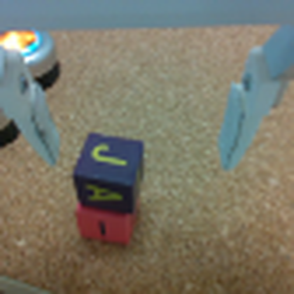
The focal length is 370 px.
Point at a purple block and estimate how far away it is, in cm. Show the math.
Position in the image: (110, 169)
Edges: (102, 208), (114, 139)
Size in pixels = sqrt((114 - 102)^2 + (208 - 139)^2) = 70 px
True size ≈ 4.3 cm
Distance from the camera = focal length * true size / size in pixels = 370 * 4.3 / 70 = 22.7 cm
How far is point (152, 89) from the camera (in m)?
0.364
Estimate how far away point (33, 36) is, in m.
0.348
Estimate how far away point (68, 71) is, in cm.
38.1
